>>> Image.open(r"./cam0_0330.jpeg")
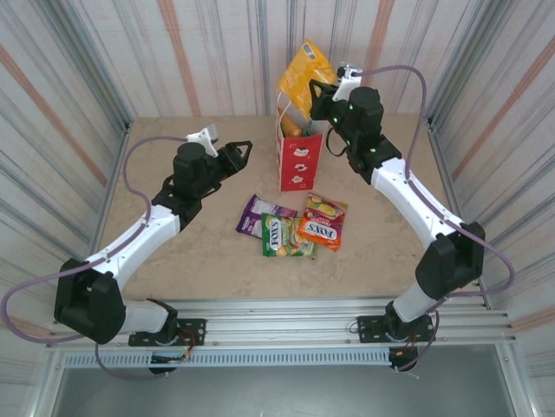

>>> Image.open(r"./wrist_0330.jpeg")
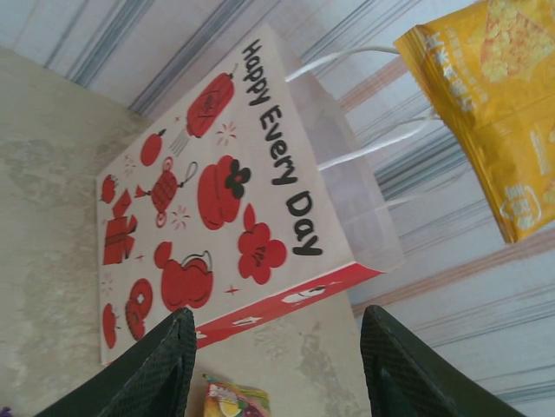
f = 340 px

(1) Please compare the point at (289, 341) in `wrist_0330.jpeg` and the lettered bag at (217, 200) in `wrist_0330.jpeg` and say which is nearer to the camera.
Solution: The lettered bag at (217, 200) in `wrist_0330.jpeg`
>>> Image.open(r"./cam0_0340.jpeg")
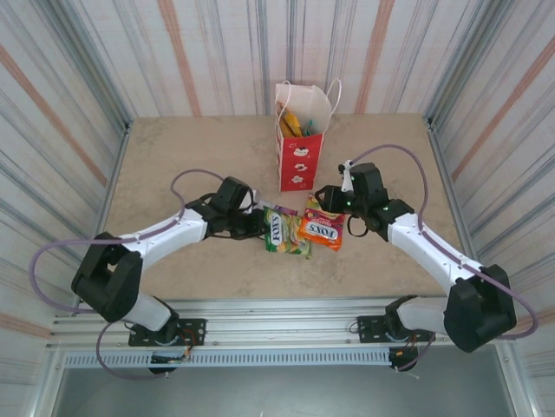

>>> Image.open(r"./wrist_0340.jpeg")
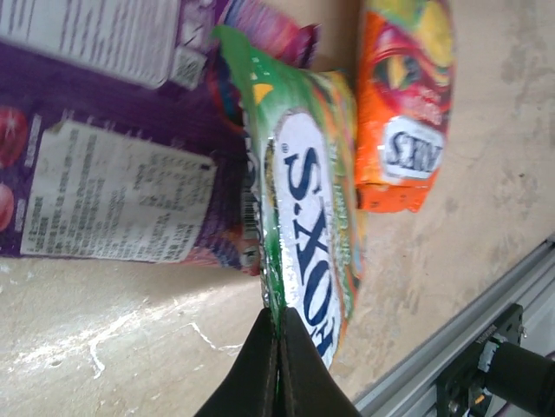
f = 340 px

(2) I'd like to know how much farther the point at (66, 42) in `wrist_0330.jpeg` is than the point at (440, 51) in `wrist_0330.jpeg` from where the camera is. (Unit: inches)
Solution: 8.5 in
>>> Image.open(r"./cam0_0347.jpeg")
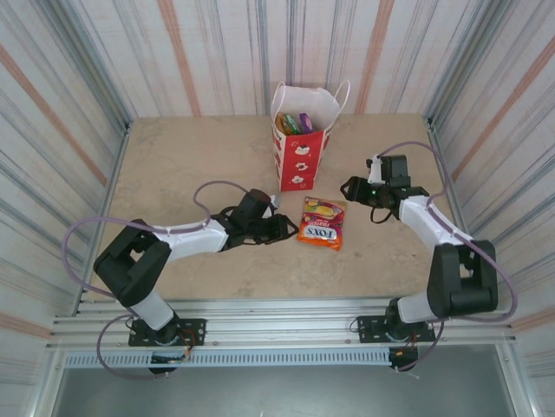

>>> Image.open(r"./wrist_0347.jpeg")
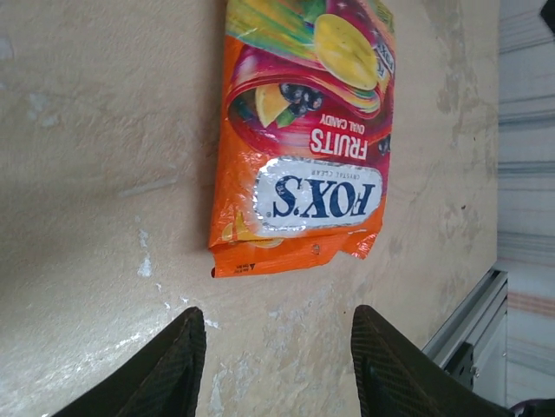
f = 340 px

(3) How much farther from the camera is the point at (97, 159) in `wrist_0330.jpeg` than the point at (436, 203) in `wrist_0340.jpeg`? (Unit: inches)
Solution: 4.5 in
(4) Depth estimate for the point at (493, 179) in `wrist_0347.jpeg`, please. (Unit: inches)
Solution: 18.7 in
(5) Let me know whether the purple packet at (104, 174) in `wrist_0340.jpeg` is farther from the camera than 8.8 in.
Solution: Nope
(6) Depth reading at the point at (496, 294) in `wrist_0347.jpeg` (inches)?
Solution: 20.7 in
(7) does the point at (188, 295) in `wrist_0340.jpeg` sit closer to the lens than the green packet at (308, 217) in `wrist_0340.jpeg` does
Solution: Nope
